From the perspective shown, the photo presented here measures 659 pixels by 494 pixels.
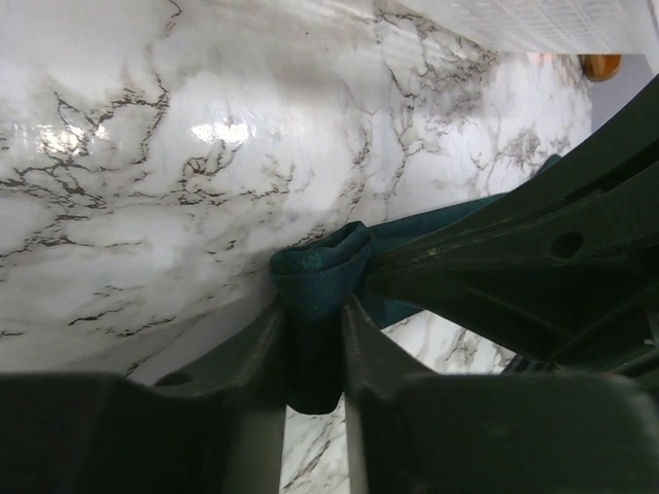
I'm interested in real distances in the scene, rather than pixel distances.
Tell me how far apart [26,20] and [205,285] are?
0.275ft

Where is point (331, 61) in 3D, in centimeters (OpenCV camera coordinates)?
(-0.1, -8.4, 17.6)

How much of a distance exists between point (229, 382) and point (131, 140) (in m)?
0.08

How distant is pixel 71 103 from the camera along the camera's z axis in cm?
10.3

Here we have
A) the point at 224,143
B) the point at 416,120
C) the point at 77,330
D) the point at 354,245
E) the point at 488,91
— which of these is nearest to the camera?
the point at 77,330

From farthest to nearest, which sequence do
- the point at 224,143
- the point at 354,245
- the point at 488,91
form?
the point at 488,91 > the point at 354,245 > the point at 224,143

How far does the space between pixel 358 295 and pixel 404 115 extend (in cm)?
11.3

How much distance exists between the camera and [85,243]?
0.11 metres

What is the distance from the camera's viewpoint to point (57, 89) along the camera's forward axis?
0.330ft

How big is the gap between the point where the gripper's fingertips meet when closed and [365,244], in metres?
0.04

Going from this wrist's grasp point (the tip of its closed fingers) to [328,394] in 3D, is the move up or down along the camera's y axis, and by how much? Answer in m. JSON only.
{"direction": "down", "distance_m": 0.032}

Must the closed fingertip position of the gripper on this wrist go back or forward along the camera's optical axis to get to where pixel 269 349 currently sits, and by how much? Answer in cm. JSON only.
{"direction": "back", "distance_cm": 4.9}

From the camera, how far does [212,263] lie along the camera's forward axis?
0.452 ft

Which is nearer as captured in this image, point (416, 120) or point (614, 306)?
point (614, 306)

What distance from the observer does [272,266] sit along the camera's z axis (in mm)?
147

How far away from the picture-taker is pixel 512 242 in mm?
130

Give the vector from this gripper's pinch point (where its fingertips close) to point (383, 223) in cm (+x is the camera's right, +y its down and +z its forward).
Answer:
(3.3, -3.3, 5.8)

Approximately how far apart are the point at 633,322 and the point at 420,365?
0.08 meters

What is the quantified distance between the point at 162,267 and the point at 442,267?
0.10 metres

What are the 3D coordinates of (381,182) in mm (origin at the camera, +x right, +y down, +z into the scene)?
(26, -36, 210)

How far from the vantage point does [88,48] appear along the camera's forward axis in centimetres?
10.5

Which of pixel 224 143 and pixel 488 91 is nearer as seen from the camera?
pixel 224 143

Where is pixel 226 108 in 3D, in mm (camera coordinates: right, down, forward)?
(-36, -49, 138)

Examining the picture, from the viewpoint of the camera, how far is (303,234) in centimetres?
16.9

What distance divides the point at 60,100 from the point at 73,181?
0.067 ft

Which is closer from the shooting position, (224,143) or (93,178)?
(93,178)

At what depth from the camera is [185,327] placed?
13.2cm
